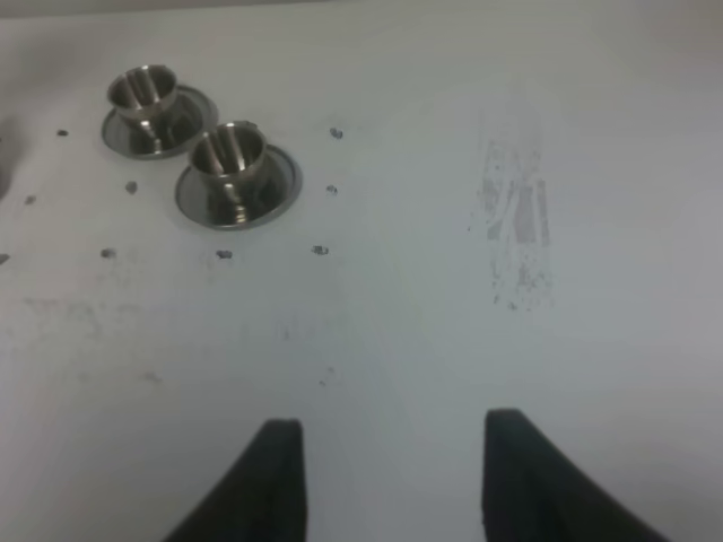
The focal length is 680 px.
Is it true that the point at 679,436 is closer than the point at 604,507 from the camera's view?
No

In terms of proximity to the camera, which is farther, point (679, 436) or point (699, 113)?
point (699, 113)

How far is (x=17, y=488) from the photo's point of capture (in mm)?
393

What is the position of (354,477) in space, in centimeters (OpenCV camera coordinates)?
(-0.3, 11.1, 37.7)

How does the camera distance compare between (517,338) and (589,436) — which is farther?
(517,338)

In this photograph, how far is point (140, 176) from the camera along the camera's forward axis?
0.560m

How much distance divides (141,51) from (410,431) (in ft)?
1.619

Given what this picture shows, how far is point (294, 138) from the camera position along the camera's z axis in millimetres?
572

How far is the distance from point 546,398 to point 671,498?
0.081m

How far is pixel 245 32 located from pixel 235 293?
33.8cm

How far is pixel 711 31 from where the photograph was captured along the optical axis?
61.1 centimetres

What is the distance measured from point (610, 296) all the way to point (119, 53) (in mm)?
525

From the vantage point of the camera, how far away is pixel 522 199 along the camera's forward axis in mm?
500

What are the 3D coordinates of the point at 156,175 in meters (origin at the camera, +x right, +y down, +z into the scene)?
(-0.166, -0.082, 0.560)

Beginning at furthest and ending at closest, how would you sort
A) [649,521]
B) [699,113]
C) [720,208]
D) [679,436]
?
[699,113]
[720,208]
[679,436]
[649,521]

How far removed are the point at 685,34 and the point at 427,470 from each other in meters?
0.473

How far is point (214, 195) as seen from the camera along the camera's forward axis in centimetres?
50.9

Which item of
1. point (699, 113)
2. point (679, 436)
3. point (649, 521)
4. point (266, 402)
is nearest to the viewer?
point (649, 521)

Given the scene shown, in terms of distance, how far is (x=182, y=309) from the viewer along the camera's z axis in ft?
1.530

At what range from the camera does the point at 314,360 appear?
0.429 meters

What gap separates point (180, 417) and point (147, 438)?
0.022 meters

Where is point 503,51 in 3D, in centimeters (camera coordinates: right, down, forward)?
(13.1, -20.4, 62.3)

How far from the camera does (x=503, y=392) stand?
40.2 centimetres
